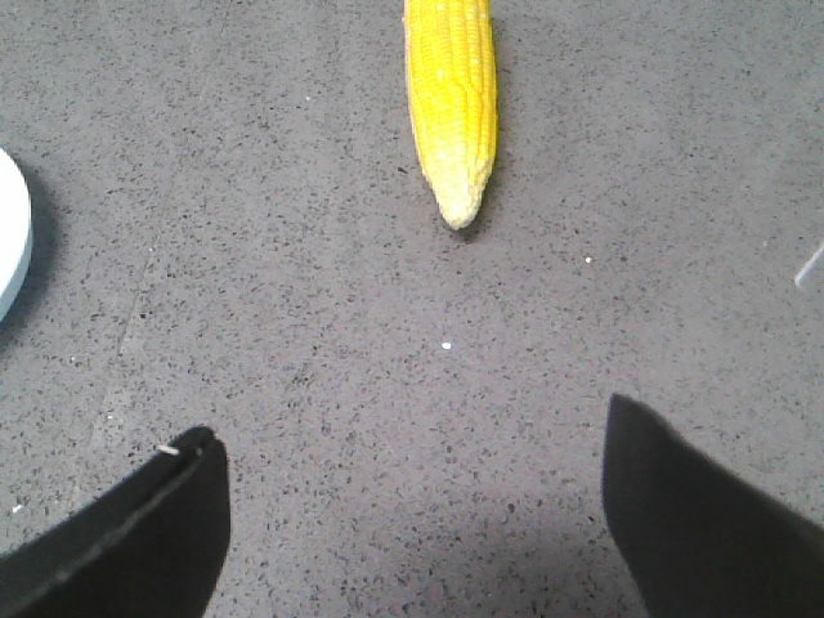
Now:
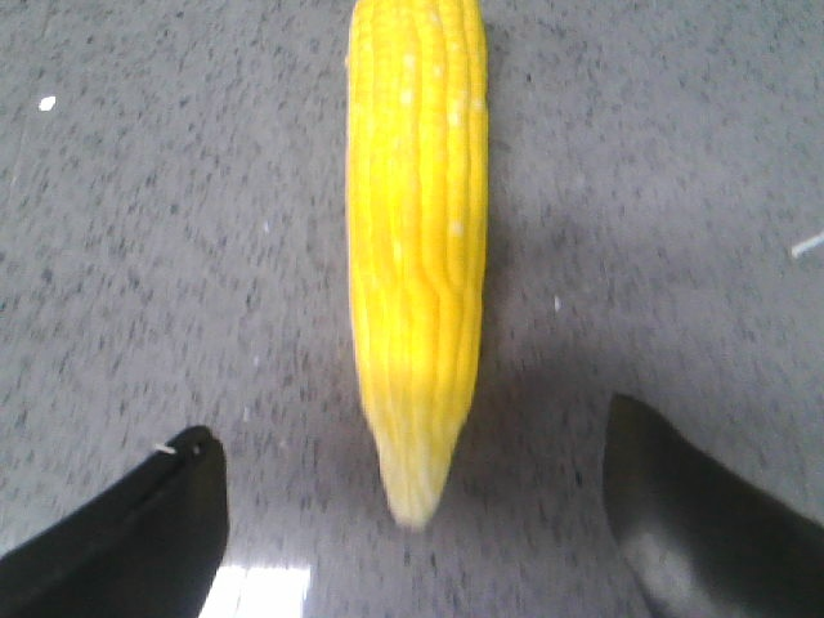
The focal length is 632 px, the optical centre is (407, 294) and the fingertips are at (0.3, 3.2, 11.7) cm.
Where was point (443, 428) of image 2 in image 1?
[475, 163]
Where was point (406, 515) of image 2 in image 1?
[455, 217]
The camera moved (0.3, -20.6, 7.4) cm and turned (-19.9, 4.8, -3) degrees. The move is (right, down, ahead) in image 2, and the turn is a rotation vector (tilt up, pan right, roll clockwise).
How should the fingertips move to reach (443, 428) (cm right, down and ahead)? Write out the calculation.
Match in image 1: (475, 163)
Lens distortion: small
Corrected for the turn = (475, 163) rotated by (19.9, -4.8, 3) degrees = (441, -90)
Disparity in y = -90 - 428 = -518 px
Pixels from centre = -90 - 294 = -384 px
Depth = (focal length * move down - pixels from centre * move ahead) / disparity = (632 * (-20.6) - (-384) * 7.4) / (-518) = (-13019.2 - (-2841.6)) / (-518) = -10177.6 / (-518) = 19.6 cm
Right of the camera = (x - centre x) * depth / focal length = (443 - 407) * 19.6 / 632 = 1.1 cm
Down from the camera = (y - centre y) * depth / focal length = (428 - 294) * 19.6 / 632 = 4.2 cm
From the fingertips = (right, down, depth) - fingertips = (1.1, 4.2, 19.6) - (0.3, 3.2, 11.7) = (0.8, 1.0, 7.9) cm
If I closed now, would that point be between the fingertips? no
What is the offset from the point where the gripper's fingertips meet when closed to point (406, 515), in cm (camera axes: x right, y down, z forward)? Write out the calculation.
Match in image 1: (455, 217)
Lens distortion: small
Corrected for the turn = (455, 217) rotated by (19.9, -4.8, 3) degrees = (414, -24)
Disparity in y = -24 - 515 = -539 px
Pixels from centre = -24 - 294 = -318 px
Depth = (focal length * move down - pixels from centre * move ahead) / disparity = (632 * (-20.6) - (-318) * 7.4) / (-539) = (-13019.2 - (-2353.2)) / (-539) = -10666 / (-539) = 19.8 cm
Right of the camera = (x - centre x) * depth / focal length = (406 - 407) * 19.8 / 632 = 0.0 cm
Down from the camera = (y - centre y) * depth / focal length = (515 - 294) * 19.8 / 632 = 6.9 cm
From the fingertips = (right, down, depth) - fingertips = (0.0, 6.9, 19.8) - (0.3, 3.2, 11.7) = (-0.3, 3.7, 8.1) cm
If I closed now, would that point be between the fingertips? no
